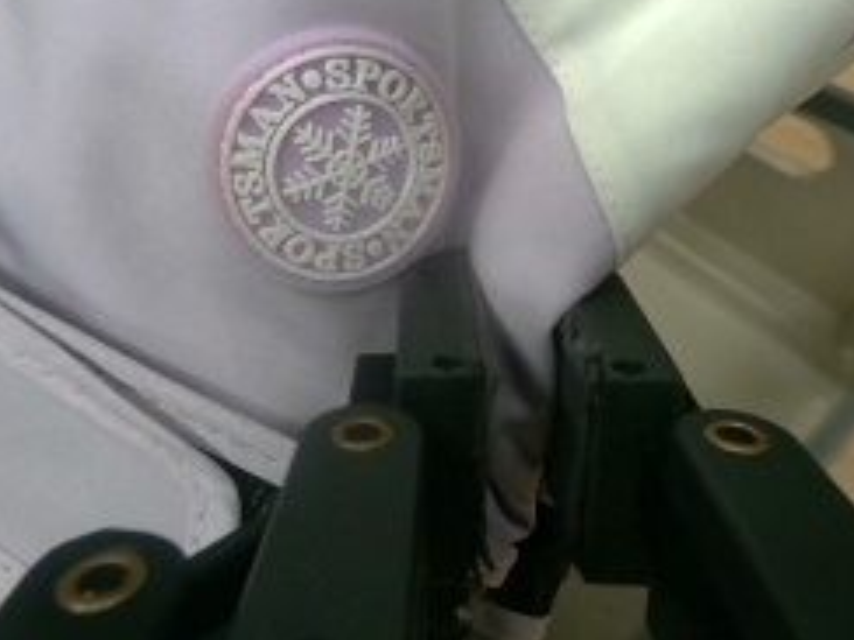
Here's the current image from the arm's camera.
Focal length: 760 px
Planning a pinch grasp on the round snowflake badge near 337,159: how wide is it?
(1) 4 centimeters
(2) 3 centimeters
2

